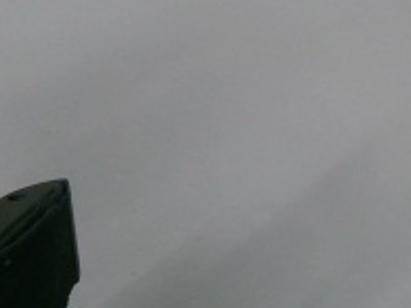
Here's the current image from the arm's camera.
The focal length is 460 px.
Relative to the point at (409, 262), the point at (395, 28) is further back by 4.4 cm.
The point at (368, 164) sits 15.1 cm from the camera.
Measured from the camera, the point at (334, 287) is 13.2 cm away.
